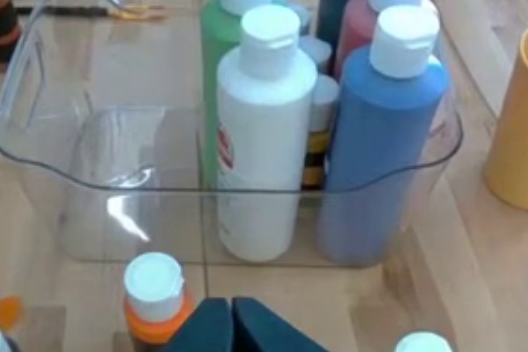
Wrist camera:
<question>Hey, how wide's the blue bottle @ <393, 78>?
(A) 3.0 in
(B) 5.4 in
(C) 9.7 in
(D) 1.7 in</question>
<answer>(D) 1.7 in</answer>
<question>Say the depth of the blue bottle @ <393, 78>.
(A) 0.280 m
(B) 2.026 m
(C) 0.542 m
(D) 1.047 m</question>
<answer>(A) 0.280 m</answer>
